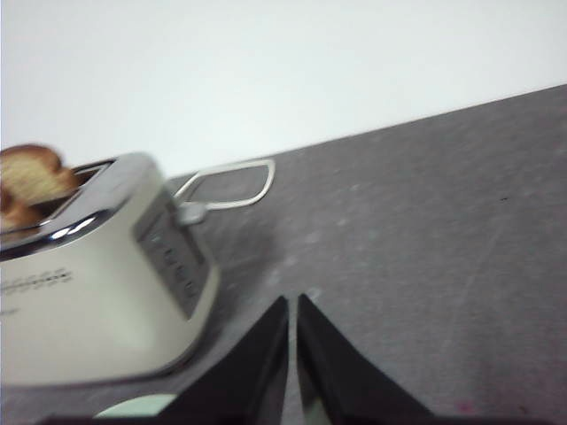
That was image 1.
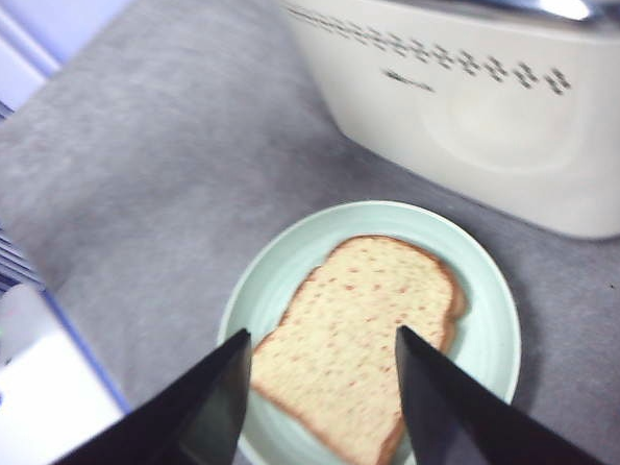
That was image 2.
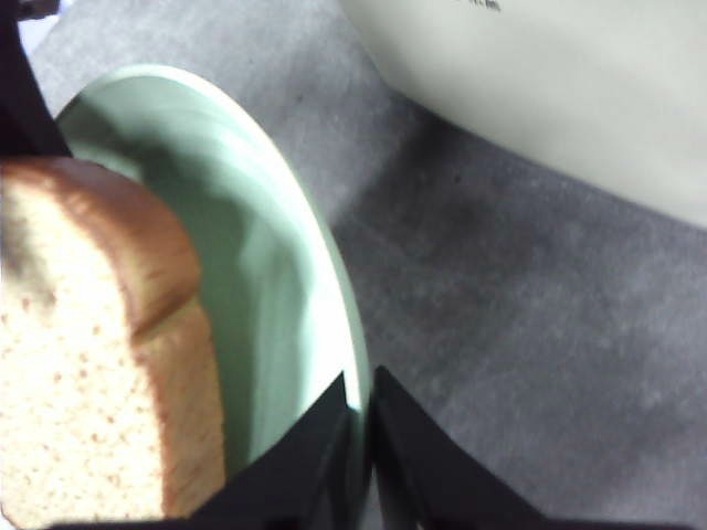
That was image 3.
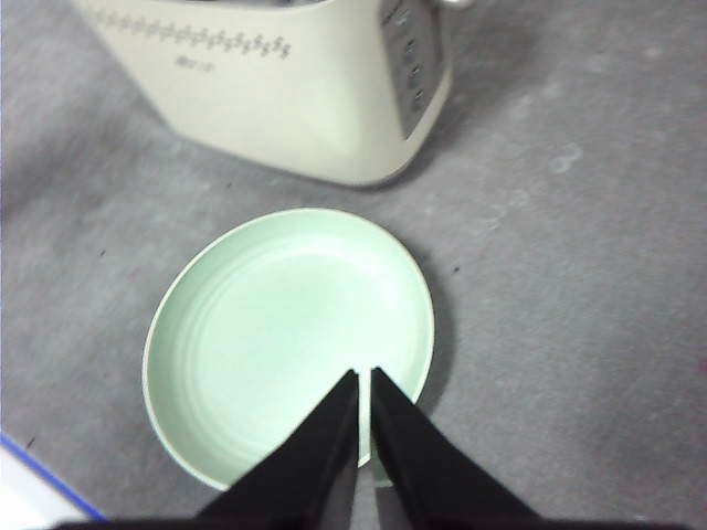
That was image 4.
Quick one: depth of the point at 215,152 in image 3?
About 0.156 meters

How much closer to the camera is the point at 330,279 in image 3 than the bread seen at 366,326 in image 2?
0.211 meters

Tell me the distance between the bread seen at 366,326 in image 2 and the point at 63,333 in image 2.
About 0.286 meters

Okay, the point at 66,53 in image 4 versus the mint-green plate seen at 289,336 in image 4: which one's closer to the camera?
The mint-green plate seen at 289,336 in image 4

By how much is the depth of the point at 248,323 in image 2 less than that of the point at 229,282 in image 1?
0.118 meters

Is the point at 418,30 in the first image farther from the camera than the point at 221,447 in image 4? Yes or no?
Yes

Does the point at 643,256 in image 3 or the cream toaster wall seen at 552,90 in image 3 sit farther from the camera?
The point at 643,256 in image 3

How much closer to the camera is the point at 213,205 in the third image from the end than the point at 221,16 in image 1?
0.207 meters

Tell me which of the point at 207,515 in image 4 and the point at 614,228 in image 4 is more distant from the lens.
The point at 614,228 in image 4

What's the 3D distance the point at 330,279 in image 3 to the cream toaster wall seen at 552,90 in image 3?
About 0.130 meters

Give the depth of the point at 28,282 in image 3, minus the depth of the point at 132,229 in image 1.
-0.177 meters

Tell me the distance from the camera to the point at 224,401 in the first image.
About 0.069 meters

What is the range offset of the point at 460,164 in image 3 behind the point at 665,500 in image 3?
About 0.089 meters

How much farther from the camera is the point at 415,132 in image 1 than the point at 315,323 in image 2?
0.343 meters

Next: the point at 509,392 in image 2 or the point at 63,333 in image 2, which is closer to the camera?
The point at 509,392 in image 2

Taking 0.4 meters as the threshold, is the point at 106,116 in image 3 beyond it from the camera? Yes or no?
No

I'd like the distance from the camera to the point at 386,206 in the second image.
About 0.344 meters

